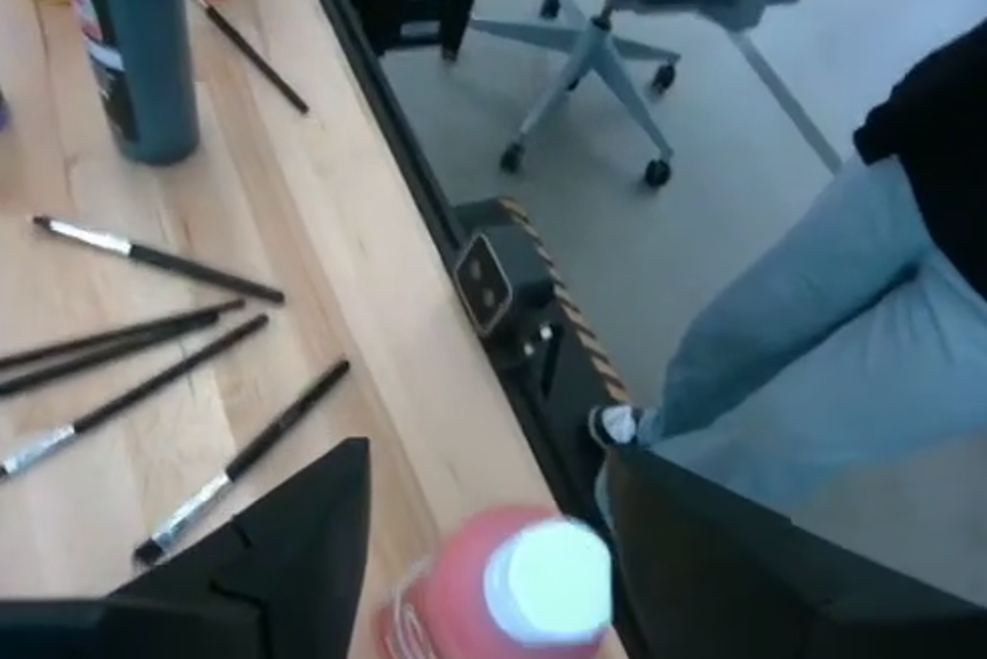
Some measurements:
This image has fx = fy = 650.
Prompt: If a second camera were placed far out along the first camera's view direction, facing back at it, which object would it see as closer, the pink paint bottle at [477, 619] or the black rail at [431, 205]?
Response: the black rail

Prompt: In a camera coordinate system whose z axis points into the scene, would the black rail at [431, 205] sit at a lower z than the pink paint bottle at [477, 619]?
Response: no

